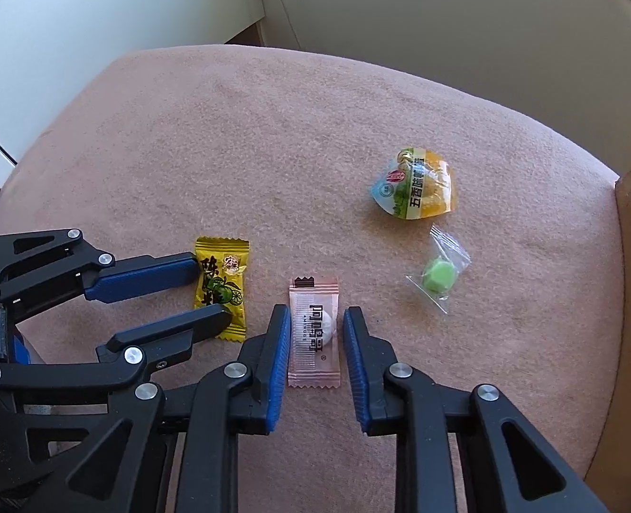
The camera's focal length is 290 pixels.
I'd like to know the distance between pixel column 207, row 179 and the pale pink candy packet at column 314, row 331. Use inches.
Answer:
Looks like 4.3 inches.
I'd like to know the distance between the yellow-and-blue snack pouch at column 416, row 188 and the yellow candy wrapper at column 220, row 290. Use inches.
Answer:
Looks like 4.0 inches.
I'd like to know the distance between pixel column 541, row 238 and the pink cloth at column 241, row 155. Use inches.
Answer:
Looks like 7.2 inches.
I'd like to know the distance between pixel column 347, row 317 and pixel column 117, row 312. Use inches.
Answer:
Looks like 4.9 inches.
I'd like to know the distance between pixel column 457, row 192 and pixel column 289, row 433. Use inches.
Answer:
Looks like 5.7 inches.
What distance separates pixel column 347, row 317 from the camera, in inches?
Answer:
Maybe 4.4 inches.
